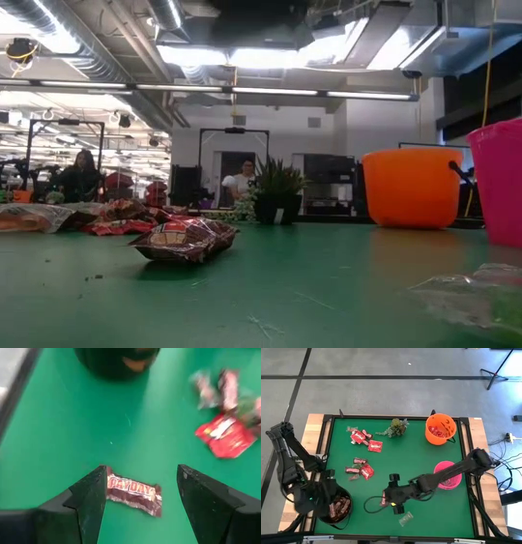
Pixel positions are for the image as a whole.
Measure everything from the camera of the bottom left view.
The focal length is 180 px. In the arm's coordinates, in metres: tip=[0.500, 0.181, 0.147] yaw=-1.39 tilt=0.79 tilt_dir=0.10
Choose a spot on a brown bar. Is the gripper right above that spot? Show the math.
Brown bar: pixel (133, 494)
Spot straight below the gripper: (123, 502)
Offset right in the image ≈ 0.013 m
Offset up in the image ≈ 0.009 m
Image right, in the arm's axes = (cos(yaw), sin(yaw)) = (cos(-1.39), sin(-1.39)) = (0.180, -0.984)
Image up, in the arm's axes = (-sin(yaw), cos(yaw)) = (0.984, 0.180)
Move = offset right × image right + offset up × image up = 0.013 × (0.180, -0.984) + 0.009 × (0.984, 0.180) = (0.011, -0.011) m
New position = tip + move = (0.500, 0.181) + (0.011, -0.011) = (0.511, 0.170) m
Length of the move = √(0.011² + (-0.011)²) = 0.016 m
Lined up (within 0.02 m)? 0.016 < 0.02, so yes
